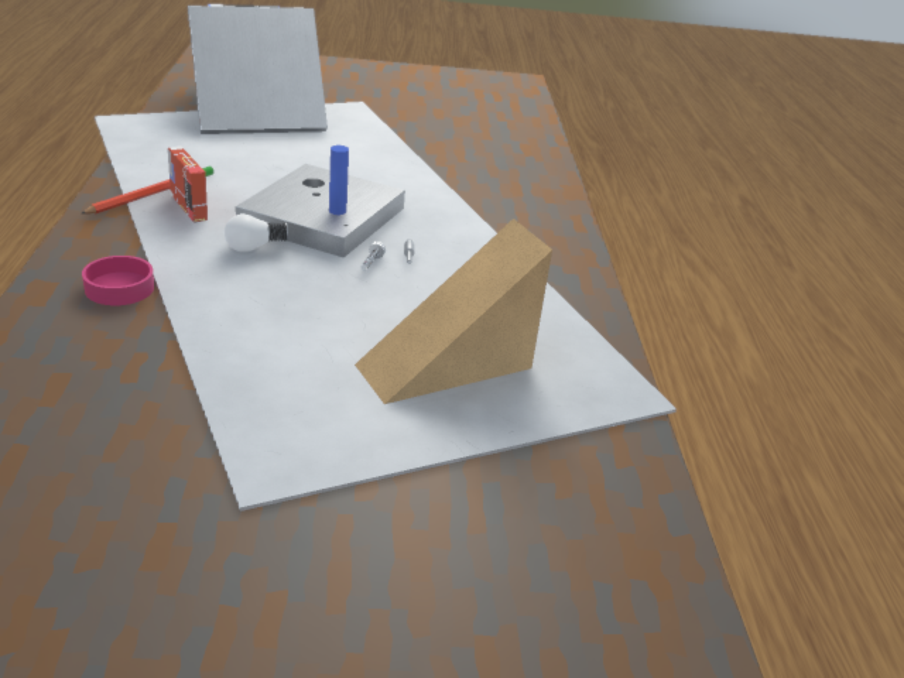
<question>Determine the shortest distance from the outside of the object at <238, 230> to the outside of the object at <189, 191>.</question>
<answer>~4.9 cm</answer>
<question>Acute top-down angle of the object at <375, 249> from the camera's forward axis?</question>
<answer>~11 deg</answer>
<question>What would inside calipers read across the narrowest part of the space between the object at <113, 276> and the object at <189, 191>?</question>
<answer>~9.6 cm</answer>
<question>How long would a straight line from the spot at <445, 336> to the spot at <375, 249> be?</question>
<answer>~19.0 cm</answer>
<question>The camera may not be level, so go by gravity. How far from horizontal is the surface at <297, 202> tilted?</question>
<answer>~0 deg</answer>
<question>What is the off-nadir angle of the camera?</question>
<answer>~57 deg</answer>
